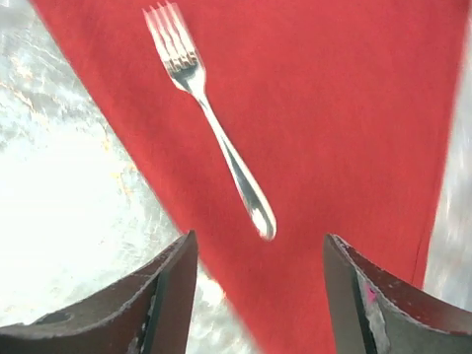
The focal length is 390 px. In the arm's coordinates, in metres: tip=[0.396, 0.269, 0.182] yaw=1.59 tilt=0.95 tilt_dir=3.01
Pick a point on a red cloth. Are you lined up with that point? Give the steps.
Red cloth: at (331, 50)
Where the gripper would land if lowered vertically: (222, 229)
Gap right in the image: about 0.094 m
Gap up in the image: about 0.152 m
Image right, in the arm's axes = (cos(yaw), sin(yaw)) = (cos(1.59), sin(1.59)) = (-0.019, 1.000)
Image up, in the arm's axes = (-sin(yaw), cos(yaw)) = (-1.000, -0.019)
Move = gap right * image right + gap up * image up = 0.094 * (-0.019, 1.000) + 0.152 * (-1.000, -0.019) = (-0.154, 0.091) m
Goal = tip + move = (0.396, 0.269) + (-0.154, 0.091) = (0.242, 0.360) m
Distance to move = sqrt((-0.154)^2 + 0.091^2) = 0.179 m
Lined up (within 0.02 m)? 0.179 >= 0.02, so no
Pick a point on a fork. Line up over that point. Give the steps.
Fork: at (182, 60)
Where the gripper would land if lowered vertically: (222, 229)
Gap right in the image: about -0.031 m
Gap up in the image: about 0.134 m
Image right, in the arm's axes = (cos(yaw), sin(yaw)) = (cos(1.59), sin(1.59)) = (-0.019, 1.000)
Image up, in the arm's axes = (-sin(yaw), cos(yaw)) = (-1.000, -0.019)
Move = gap right * image right + gap up * image up = -0.031 * (-0.019, 1.000) + 0.134 * (-1.000, -0.019) = (-0.133, -0.034) m
Goal = tip + move = (0.396, 0.269) + (-0.133, -0.034) = (0.263, 0.235) m
Distance to move = sqrt((-0.133)^2 + (-0.034)^2) = 0.137 m
Lined up before the move (within 0.02 m)? 0.137 >= 0.02, so no
